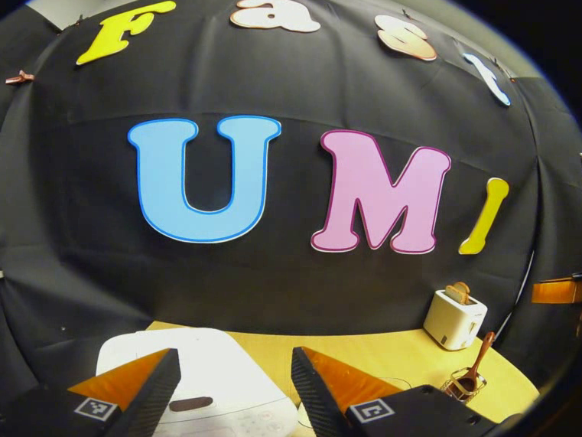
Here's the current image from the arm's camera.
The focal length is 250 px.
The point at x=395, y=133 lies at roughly 49.9 centimetres from the camera.
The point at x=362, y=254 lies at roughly 58.0 centimetres from the camera.
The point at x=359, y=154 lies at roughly 49.7 centimetres from the camera.
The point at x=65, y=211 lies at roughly 43.9 centimetres from the camera.
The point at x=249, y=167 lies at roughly 49.3 centimetres from the camera.
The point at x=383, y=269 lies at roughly 59.9 centimetres from the camera.
